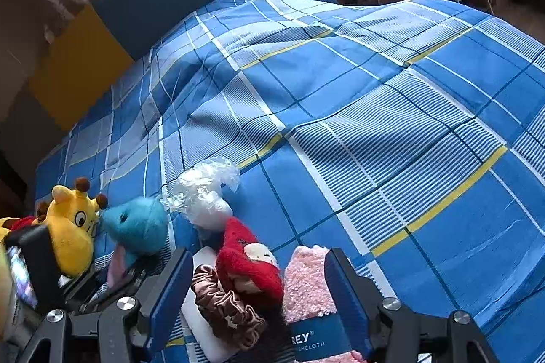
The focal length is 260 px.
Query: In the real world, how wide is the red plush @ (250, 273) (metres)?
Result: Around 0.056 metres
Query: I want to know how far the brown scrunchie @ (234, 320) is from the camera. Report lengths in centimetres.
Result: Around 15.1 centimetres
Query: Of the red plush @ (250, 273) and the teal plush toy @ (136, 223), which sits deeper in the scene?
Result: The teal plush toy
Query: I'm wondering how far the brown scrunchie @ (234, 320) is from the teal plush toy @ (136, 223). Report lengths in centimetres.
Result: Around 13.8 centimetres
